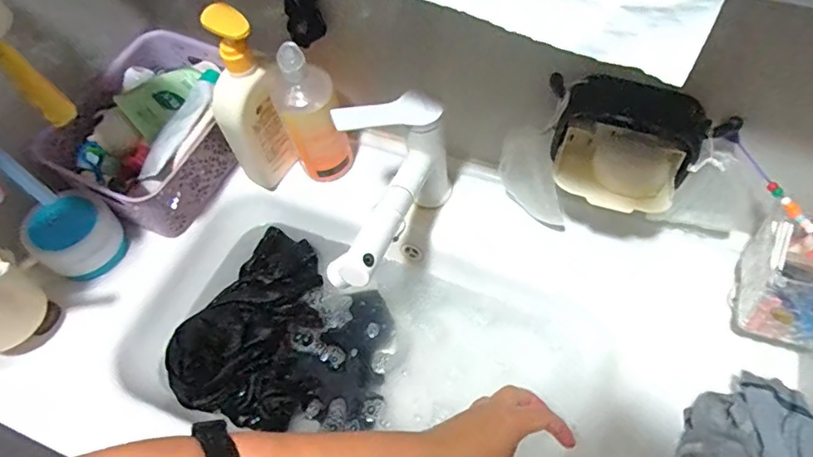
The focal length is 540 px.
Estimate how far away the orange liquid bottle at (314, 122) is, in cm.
61.9
